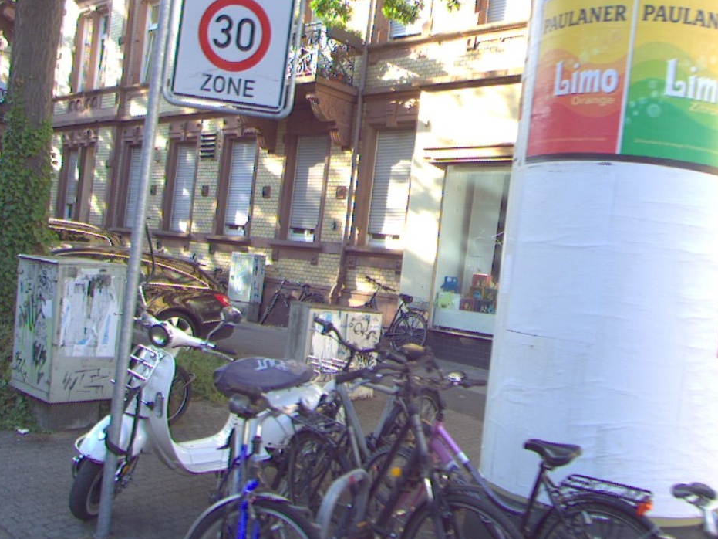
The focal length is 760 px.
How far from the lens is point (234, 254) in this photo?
16.3 meters

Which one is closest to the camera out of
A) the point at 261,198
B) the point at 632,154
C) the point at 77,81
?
the point at 632,154

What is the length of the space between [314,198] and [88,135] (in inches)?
376

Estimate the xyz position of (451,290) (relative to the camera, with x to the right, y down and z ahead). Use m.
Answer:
(1.58, 0.34, 12.82)

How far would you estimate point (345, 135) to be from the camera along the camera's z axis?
48.0 feet

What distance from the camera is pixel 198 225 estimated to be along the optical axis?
18224 millimetres

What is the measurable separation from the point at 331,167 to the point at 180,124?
18.7 ft

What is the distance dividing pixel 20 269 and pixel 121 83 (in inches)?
639

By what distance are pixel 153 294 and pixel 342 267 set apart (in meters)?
4.93

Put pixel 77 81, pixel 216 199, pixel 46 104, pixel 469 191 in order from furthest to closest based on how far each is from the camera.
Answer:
pixel 77 81, pixel 216 199, pixel 469 191, pixel 46 104

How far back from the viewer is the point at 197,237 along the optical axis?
1821 centimetres

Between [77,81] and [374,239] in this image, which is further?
[77,81]

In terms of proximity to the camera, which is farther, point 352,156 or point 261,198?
point 261,198

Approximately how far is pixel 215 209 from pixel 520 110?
14.1 m

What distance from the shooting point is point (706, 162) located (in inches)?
146

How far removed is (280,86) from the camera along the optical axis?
398 centimetres

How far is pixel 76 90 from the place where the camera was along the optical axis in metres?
23.5

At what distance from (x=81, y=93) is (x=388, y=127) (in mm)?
12366

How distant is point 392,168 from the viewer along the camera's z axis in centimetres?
1416

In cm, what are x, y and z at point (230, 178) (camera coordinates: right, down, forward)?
(-291, -198, 1780)

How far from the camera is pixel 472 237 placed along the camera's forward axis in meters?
12.9

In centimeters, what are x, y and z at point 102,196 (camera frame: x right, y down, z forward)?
(-690, -189, 2144)

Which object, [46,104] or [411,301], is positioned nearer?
[46,104]
